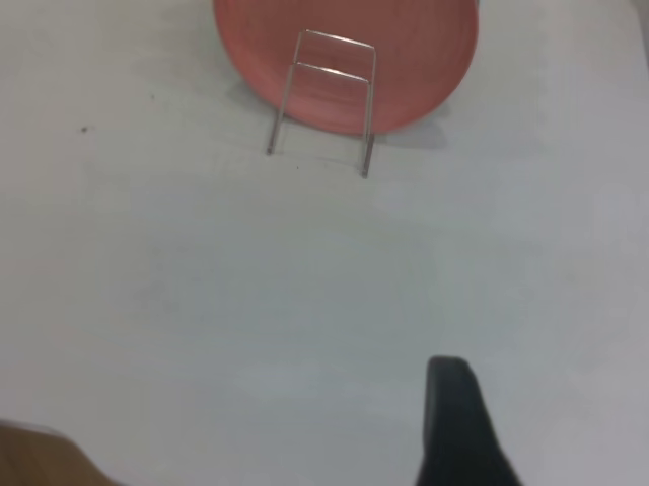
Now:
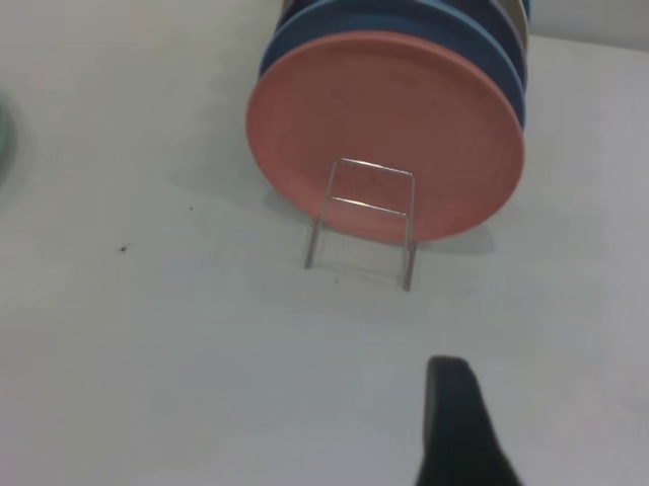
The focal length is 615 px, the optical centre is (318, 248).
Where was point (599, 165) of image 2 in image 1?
[542, 78]
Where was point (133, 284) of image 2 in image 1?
[94, 161]
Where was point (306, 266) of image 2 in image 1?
[268, 153]
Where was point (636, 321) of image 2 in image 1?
[572, 209]
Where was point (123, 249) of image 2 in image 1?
[83, 129]
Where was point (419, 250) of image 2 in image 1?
[376, 142]
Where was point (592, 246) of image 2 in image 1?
[534, 146]
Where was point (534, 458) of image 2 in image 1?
[479, 319]
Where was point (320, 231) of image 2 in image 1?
[282, 122]
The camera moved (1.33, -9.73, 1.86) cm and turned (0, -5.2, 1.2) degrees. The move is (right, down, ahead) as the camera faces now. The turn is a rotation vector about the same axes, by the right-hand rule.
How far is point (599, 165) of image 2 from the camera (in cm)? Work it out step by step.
Match in image 1: (542, 78)
Lens distortion: small
With the camera's turn undone = (542, 78) rotated by (0, 5.2, -1.2) degrees = (604, 66)
Disparity in y = 66 - 165 = -99 px
Pixels from centre = 66 - 248 = -182 px
Depth = (focal length * move down - pixels from centre * move ahead) / disparity = (615 * (-9.73) - (-182) * 1.86) / (-99) = (-5983.95 - (-338.52)) / (-99) = -5645.43 / (-99) = 57.0 cm
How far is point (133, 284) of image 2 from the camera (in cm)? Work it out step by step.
Match in image 1: (94, 161)
Lens distortion: small
With the camera's turn undone = (94, 161) rotated by (0, 5.2, -1.2) degrees = (154, 167)
Disparity in y = 167 - 284 = -117 px
Pixels from centre = 167 - 248 = -81 px
Depth = (focal length * move down - pixels from centre * move ahead) / disparity = (615 * (-9.73) - (-81) * 1.86) / (-117) = (-5983.95 - (-150.66)) / (-117) = -5833.29 / (-117) = 49.9 cm
